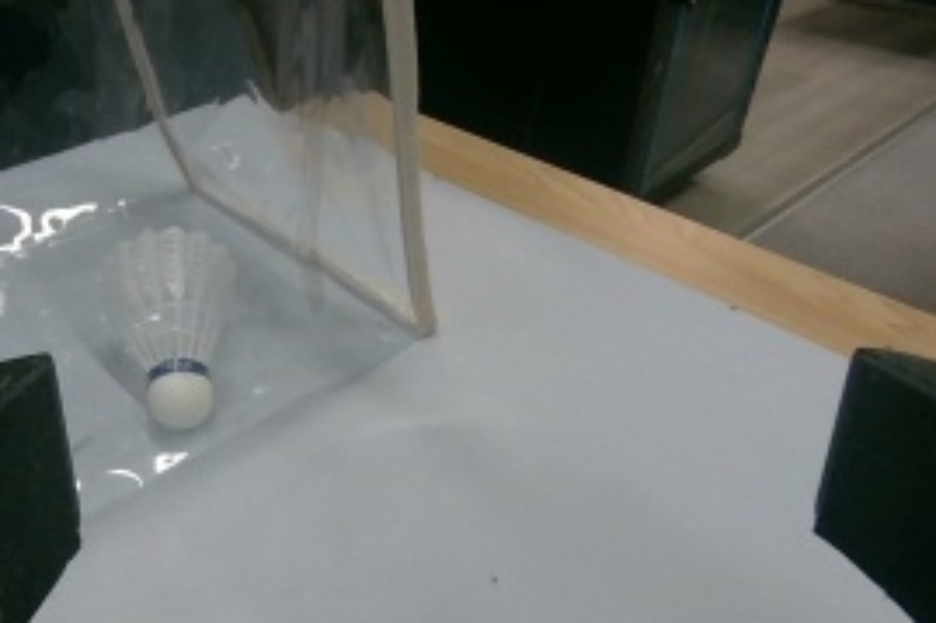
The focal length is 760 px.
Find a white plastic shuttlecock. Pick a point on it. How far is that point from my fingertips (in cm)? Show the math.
Where the fingertips would meet: pixel (451, 437), depth ≈ 11.2 cm
White plastic shuttlecock: pixel (168, 273), depth ≈ 31.4 cm
Ahead = object depth - fingertip depth = 31.4 - 11.2 = 20.2 cm
Right of the fingertips ≈ -10.1 cm
Down from the fingertips ≈ -5.6 cm
Total distance = sqrt(ahead^2 + right^2 + down^2) = sqrt(20.2^2 + (-10.1)^2 + (-5.6)^2) = 23.3 cm
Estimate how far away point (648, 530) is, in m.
0.270
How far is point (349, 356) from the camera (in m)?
0.345
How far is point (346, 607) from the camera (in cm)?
24.9
